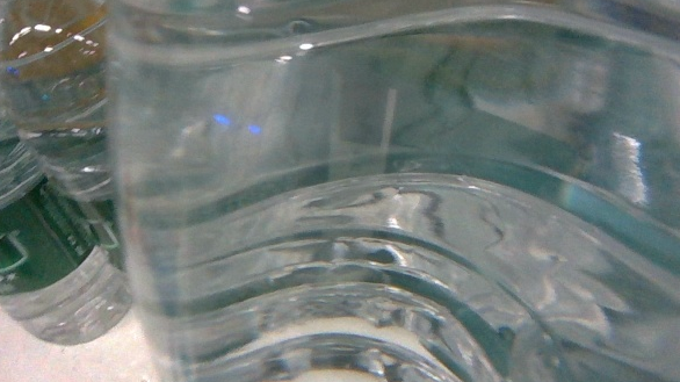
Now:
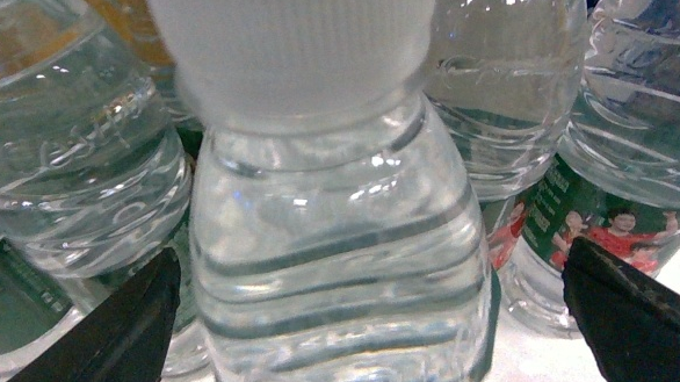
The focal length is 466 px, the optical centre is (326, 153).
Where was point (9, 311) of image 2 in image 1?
[44, 248]
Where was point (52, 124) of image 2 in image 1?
[84, 72]
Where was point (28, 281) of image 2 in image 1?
[57, 223]
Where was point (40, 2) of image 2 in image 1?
out of view
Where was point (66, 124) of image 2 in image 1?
[93, 72]
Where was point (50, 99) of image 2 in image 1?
[82, 54]
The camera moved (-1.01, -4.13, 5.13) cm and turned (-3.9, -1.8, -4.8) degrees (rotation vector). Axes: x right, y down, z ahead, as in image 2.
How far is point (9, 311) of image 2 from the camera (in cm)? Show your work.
Match in image 1: (44, 248)
Lens distortion: small
With the camera's turn undone = (44, 248) rotated by (3.9, 1.8, 4.8) degrees = (61, 191)
Parallax in y = 191 - 311 = -120 px
Pixels from centre = 191 - 153 = 38 px
Depth = (focal length * move down - pixels from centre * move ahead) / parallax = (466 * (-4.13) - 38 * 5.13) / (-120) = (-1924.58 - 194.94) / (-120) = -2119.52 / (-120) = 17.7 cm
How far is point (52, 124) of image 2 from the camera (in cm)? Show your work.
Match in image 1: (84, 72)
Lens distortion: small
With the camera's turn undone = (84, 72) rotated by (3.9, 1.8, 4.8) degrees = (108, 21)
Parallax in y = 21 - 124 = -103 px
Pixels from centre = 21 - 153 = -132 px
Depth = (focal length * move down - pixels from centre * move ahead) / parallax = (466 * (-4.13) - (-132) * 5.13) / (-103) = (-1924.58 - (-677.16)) / (-103) = -1247.42 / (-103) = 12.1 cm
